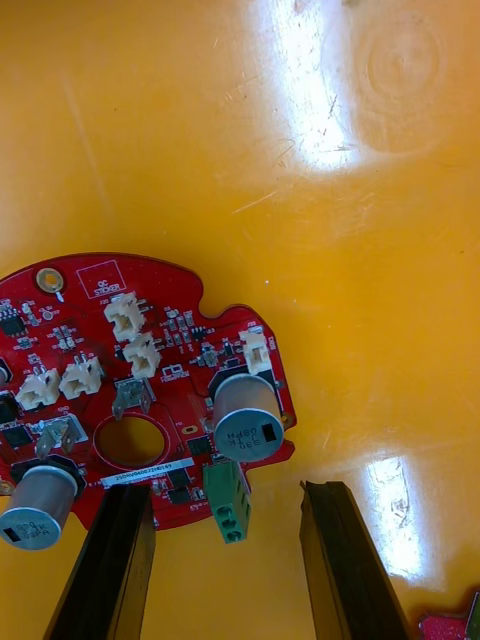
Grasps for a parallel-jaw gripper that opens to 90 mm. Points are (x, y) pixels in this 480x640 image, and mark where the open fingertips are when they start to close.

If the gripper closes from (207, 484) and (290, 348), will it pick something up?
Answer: No

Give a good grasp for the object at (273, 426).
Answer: [[169, 408], [317, 391]]

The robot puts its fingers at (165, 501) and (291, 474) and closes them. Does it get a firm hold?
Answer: Yes

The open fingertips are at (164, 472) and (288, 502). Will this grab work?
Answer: Yes

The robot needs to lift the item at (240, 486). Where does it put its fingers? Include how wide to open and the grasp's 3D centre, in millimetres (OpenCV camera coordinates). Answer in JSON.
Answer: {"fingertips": [[177, 504], [281, 474]], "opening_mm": 31, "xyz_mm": [0, 51, 112]}

